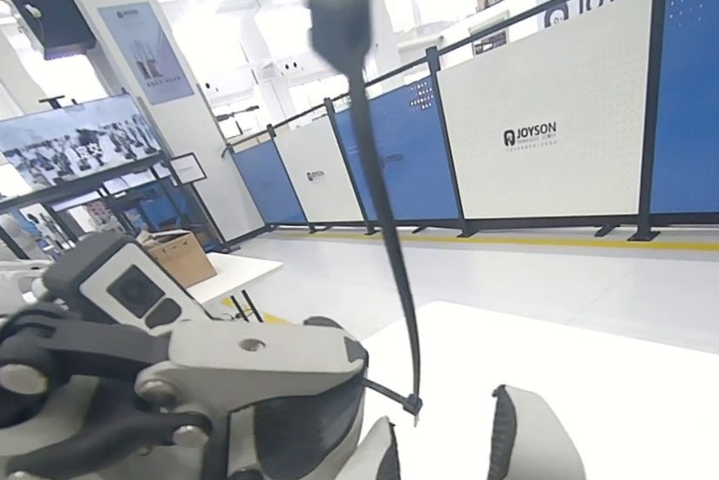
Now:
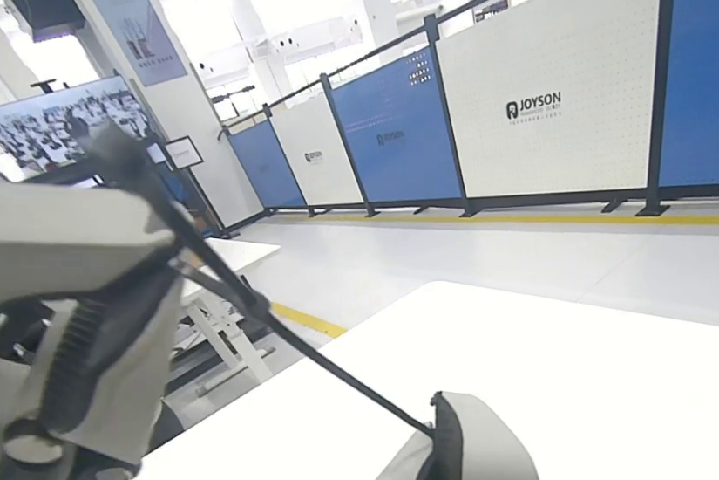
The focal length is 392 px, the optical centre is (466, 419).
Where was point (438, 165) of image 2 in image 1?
[437, 187]
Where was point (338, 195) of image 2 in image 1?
[339, 213]
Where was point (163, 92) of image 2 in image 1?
[169, 110]
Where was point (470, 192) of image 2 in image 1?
[467, 213]
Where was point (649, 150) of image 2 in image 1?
[640, 179]
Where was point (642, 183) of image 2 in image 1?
[634, 210]
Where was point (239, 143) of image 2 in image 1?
[242, 161]
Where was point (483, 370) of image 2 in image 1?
[482, 389]
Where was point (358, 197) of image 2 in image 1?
[358, 216]
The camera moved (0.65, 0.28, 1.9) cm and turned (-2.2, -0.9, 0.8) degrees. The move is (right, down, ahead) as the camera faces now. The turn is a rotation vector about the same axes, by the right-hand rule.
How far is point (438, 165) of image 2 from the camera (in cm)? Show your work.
Match in image 1: (437, 187)
Lens distortion: small
Corrected for the turn = (437, 187) rotated by (2.2, 0.9, -0.8) degrees = (439, 167)
Disparity in y = 167 - 165 = 2 px, too small to triangulate
Depth by eye ≈ 269.1 cm
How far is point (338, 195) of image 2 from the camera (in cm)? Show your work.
Match in image 1: (339, 213)
Lens distortion: small
Corrected for the turn = (339, 213) rotated by (2.2, 0.9, -0.8) degrees = (340, 196)
Disparity in x = 340 - 338 = 2 px, too small to triangulate
Depth by eye ≈ 364.1 cm
